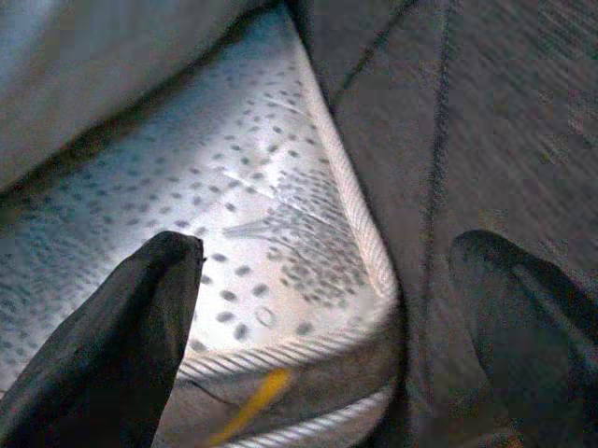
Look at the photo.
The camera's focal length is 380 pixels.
Operator: What's the camera's distance to the spot at pixel 541,385? In cm, please. Just the number.
Robot: 6.8
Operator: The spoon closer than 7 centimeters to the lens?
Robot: spoon not visible
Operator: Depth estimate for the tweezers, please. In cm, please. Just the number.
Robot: tweezers not found
Operator: Let me know the depth of the spot at pixel 160,392. In cm, please. Just the number.
Robot: 7.6
Operator: Give the pixel coordinates of the small yellow strip.
Robot: 250,402
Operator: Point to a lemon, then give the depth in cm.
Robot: no lemon visible
